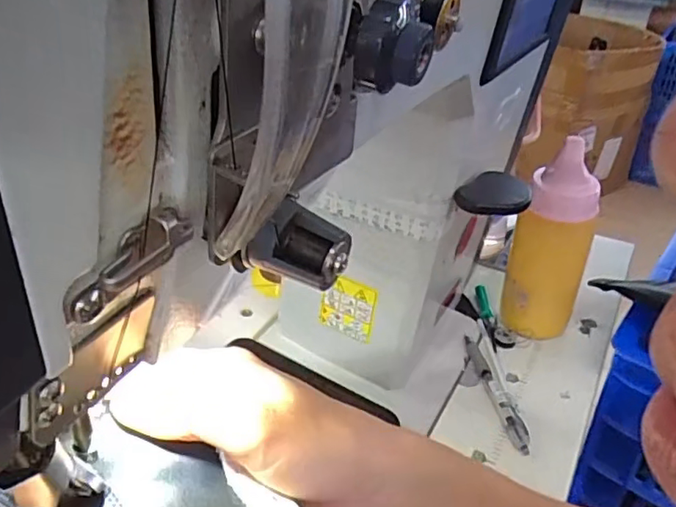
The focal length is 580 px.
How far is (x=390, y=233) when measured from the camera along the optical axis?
42.7 cm

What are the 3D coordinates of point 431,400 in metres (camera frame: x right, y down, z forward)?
(0.083, 0.131, 0.518)

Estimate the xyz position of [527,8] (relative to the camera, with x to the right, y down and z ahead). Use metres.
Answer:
(0.117, -0.151, 0.358)

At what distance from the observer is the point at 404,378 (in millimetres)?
529

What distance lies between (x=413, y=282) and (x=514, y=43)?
0.18 meters

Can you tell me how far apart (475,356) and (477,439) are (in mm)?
96

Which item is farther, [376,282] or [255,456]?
[376,282]

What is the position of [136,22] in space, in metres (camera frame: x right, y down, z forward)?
(-0.040, -0.045, 0.113)

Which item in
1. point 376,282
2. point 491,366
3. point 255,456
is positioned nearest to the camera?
point 255,456

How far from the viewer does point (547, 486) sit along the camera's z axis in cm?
44.6

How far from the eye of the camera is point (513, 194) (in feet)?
1.30

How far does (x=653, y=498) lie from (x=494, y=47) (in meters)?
0.48

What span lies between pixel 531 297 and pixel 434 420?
15.8 centimetres

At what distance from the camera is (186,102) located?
0.13m

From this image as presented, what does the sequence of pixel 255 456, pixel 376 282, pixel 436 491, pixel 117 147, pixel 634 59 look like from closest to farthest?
1. pixel 117 147
2. pixel 255 456
3. pixel 436 491
4. pixel 376 282
5. pixel 634 59

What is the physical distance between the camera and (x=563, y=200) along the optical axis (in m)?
0.50

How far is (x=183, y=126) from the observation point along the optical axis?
13.7 centimetres

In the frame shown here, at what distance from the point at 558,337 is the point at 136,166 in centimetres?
53.4

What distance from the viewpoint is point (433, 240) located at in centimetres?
42.1

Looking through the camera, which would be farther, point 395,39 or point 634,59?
point 634,59

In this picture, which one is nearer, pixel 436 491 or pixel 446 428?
pixel 436 491

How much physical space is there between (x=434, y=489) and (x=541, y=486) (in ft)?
0.75

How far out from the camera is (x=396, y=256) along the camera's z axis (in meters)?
0.43
